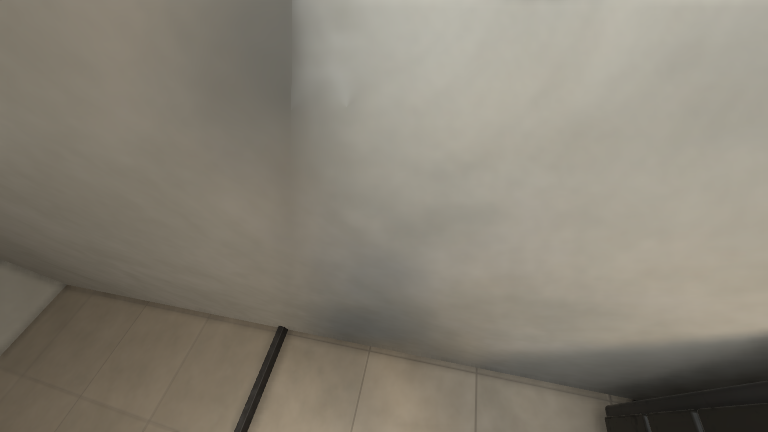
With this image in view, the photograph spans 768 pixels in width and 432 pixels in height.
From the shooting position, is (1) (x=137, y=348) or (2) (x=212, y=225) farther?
(1) (x=137, y=348)

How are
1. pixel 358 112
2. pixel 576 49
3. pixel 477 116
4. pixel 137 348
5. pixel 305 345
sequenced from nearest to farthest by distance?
pixel 576 49
pixel 477 116
pixel 358 112
pixel 305 345
pixel 137 348

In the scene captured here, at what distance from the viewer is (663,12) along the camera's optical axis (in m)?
0.163

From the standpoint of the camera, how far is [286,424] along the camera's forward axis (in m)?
1.097

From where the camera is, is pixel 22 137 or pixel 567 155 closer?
pixel 567 155

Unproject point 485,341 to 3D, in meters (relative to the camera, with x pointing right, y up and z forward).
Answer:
(0.290, -0.359, 0.783)

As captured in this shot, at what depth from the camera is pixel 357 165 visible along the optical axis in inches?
12.71

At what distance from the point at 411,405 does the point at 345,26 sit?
123.3 cm

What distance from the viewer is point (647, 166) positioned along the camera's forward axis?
24.5cm

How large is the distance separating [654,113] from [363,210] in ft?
1.010

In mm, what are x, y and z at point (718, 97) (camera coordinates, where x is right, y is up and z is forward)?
(234, 83, 192)

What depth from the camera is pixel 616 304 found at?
454mm

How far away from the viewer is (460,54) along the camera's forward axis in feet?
0.672

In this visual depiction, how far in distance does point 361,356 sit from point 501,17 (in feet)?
4.190

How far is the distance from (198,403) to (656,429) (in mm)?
1597

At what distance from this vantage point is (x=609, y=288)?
41.9 centimetres

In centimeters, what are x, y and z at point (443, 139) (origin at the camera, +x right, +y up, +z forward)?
(5.8, 7.5, 26.8)

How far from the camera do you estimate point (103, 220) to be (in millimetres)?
661

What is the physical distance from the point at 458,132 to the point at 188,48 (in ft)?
0.849

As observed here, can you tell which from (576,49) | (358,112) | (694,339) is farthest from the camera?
(694,339)

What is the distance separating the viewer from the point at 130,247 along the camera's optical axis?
79.5cm

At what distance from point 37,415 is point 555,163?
2.302 m
